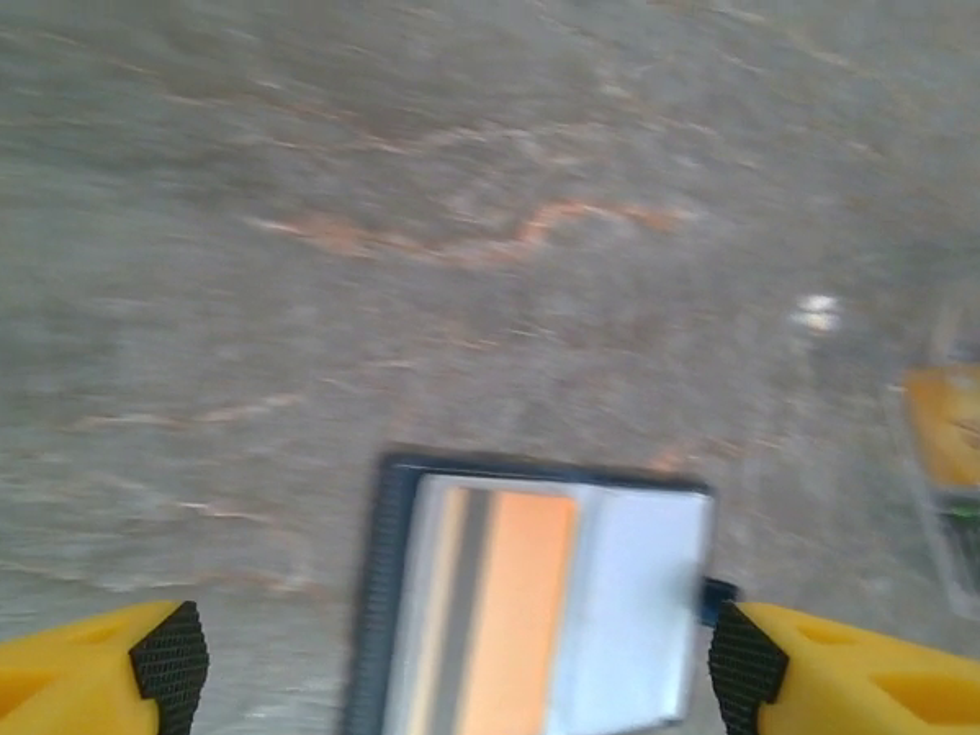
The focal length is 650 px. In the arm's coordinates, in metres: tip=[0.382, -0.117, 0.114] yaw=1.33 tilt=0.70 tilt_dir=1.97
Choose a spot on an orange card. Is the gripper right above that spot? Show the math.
Orange card: at (498, 614)
Spot straight below the gripper: (256, 503)
Gap right in the image ≈ 0.076 m
Gap up in the image ≈ -0.045 m
Image right, in the arm's axes = (cos(yaw), sin(yaw)) = (cos(1.33), sin(1.33)) = (0.238, 0.971)
Image up, in the arm's axes = (-sin(yaw), cos(yaw)) = (-0.971, 0.238)
Move = gap right × image right + gap up × image up = 0.076 × (0.238, 0.971) + (-0.045) × (-0.971, 0.238) = (0.062, 0.063) m
Target = tip + move = (0.382, -0.117) + (0.062, 0.063) = (0.444, -0.054) m
Distance to move = √(0.062² + 0.063²) = 0.088 m
Lined up (within 0.02 m)? 0.088 ≥ 0.02, so no
